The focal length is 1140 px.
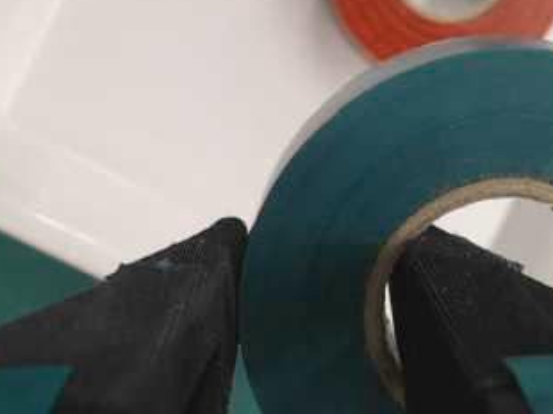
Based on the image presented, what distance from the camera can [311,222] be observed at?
0.147 m

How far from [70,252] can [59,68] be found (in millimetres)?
71

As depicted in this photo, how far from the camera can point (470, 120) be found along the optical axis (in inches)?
5.54

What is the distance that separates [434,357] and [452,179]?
3.2 cm

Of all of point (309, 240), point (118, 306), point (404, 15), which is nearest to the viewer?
point (118, 306)

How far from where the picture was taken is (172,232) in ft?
1.209

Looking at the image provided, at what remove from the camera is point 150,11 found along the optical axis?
371 millimetres

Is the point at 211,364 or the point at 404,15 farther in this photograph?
the point at 404,15

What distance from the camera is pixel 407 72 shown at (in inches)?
5.51

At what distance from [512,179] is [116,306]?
2.07 inches

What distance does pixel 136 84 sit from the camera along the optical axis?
0.370m

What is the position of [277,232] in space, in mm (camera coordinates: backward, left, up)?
(-147, 0, -3)

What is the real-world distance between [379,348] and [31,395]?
65mm

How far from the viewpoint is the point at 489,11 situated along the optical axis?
353mm

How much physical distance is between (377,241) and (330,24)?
0.237m

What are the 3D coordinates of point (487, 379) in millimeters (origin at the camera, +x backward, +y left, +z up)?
(-96, -18, -15)

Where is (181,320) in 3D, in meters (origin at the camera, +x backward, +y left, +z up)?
(-0.116, 0.010, -0.012)

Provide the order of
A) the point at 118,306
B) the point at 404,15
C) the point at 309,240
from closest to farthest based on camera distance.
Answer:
the point at 118,306 < the point at 309,240 < the point at 404,15

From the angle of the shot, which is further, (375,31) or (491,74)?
(375,31)

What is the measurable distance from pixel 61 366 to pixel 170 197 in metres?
0.269

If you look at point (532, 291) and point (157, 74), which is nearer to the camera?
point (532, 291)

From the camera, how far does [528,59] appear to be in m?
0.138

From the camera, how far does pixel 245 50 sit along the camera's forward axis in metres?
0.373
